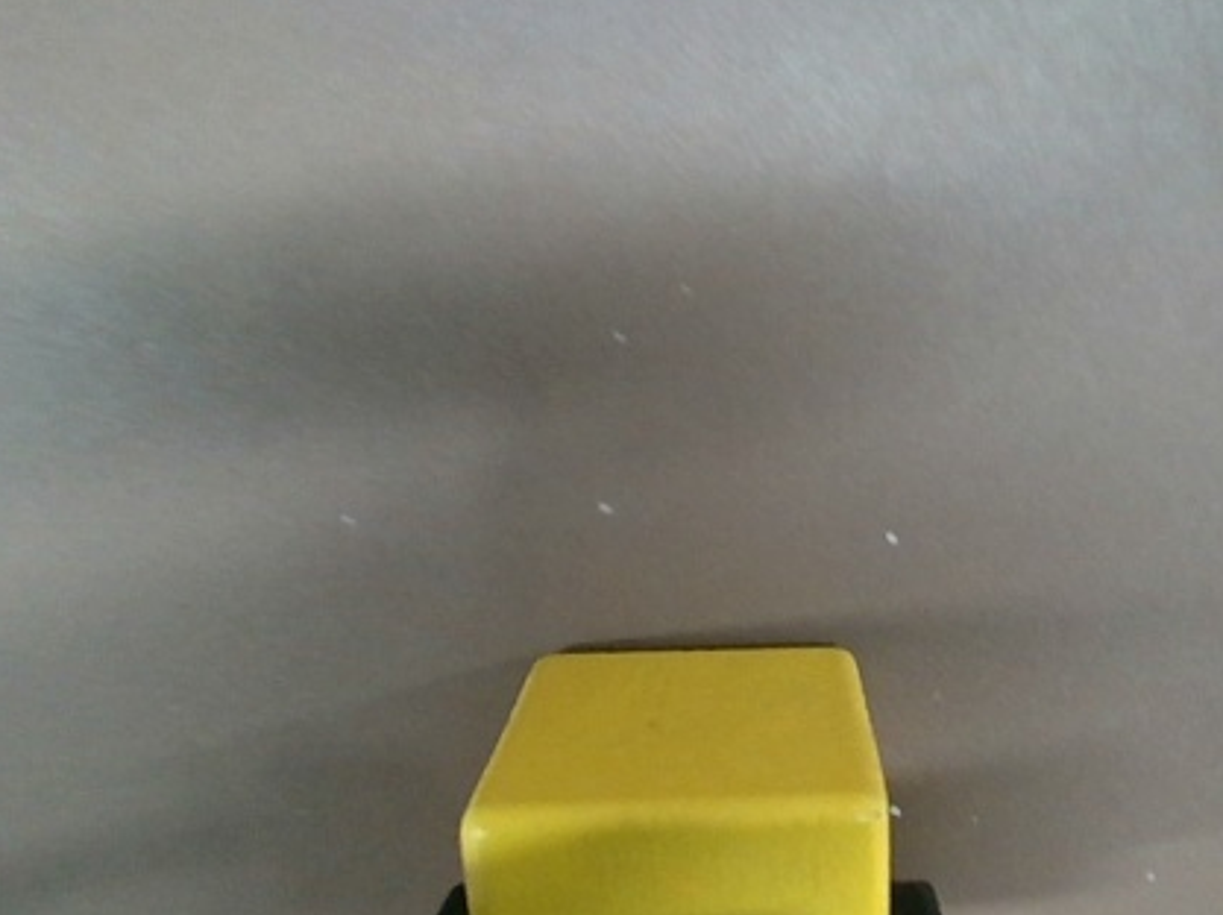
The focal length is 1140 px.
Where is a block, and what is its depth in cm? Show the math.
Position in the image: (678, 816)
Opposite edges: (469, 909), (888, 898)
Size in pixels = sqrt((888 - 469)^2 + (909 - 898)^2) = 419 px
Real size ≈ 5.0 cm
Distance from the camera = focal length * real size / size in pixels = 1140 * 5.0 / 419 = 13.6 cm
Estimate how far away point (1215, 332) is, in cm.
17.3
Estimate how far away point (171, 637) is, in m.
0.183
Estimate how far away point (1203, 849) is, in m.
0.196
